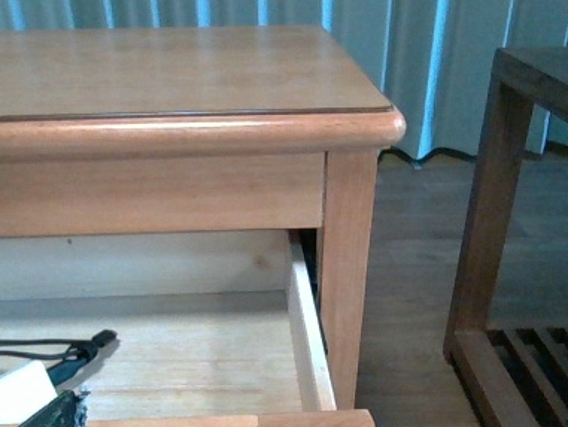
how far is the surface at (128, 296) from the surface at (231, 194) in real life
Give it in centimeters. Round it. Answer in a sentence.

The distance is about 19 centimeters.

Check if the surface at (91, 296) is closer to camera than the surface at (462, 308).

yes

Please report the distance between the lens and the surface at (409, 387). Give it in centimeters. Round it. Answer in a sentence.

I'd estimate 87 centimeters.

